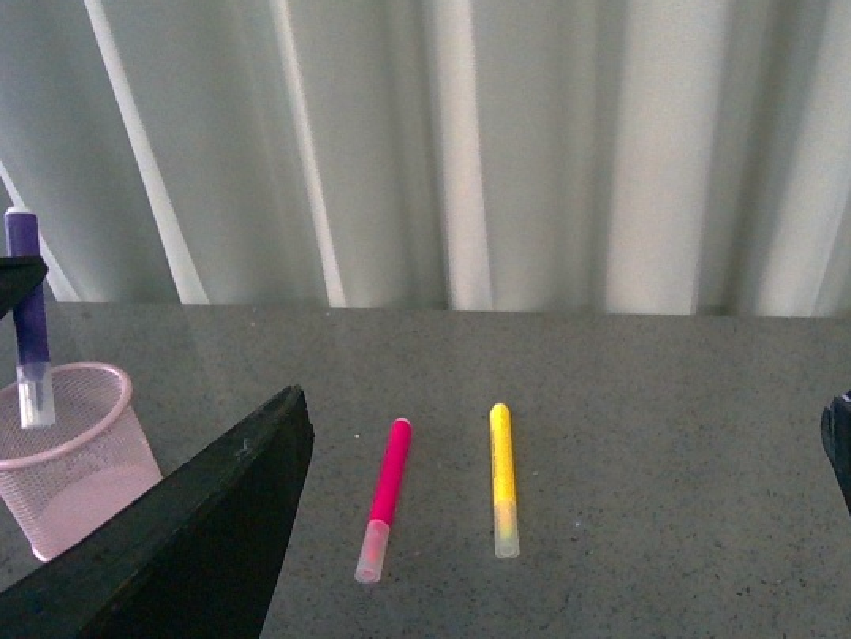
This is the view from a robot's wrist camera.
What's the straight-line gap from fingertip to the purple pen at (37,405)?
about 32.3 cm
In this image, how far are the gripper's fingertips from the pink cup?
about 38.5 cm
To aim at the pink pen at (388,487), where should the TCP go, across and up or down?
left: 9.2 cm and down: 28.5 cm
Depth of the pink pen at (388,487) from the viewer?
about 44.0 cm
